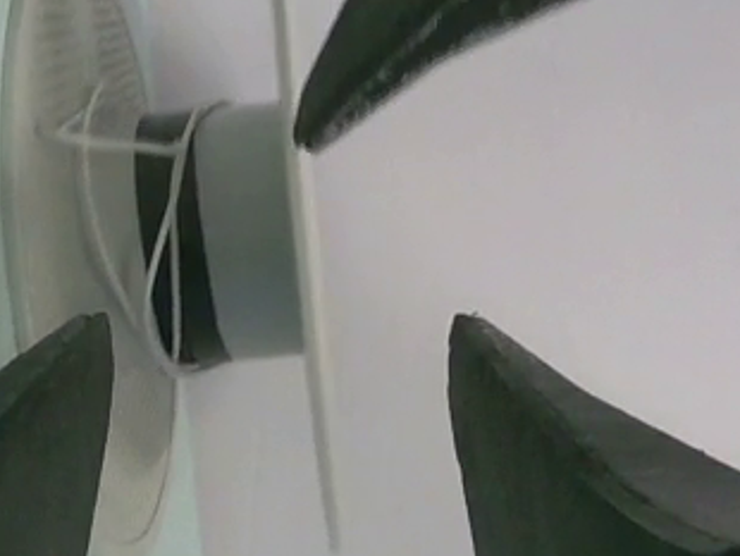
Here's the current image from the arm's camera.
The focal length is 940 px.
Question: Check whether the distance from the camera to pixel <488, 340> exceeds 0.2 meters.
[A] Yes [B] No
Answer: B

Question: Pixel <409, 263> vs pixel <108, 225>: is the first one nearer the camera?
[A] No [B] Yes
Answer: A

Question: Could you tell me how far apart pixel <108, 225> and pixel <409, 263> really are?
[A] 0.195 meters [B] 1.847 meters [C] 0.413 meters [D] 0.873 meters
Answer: A

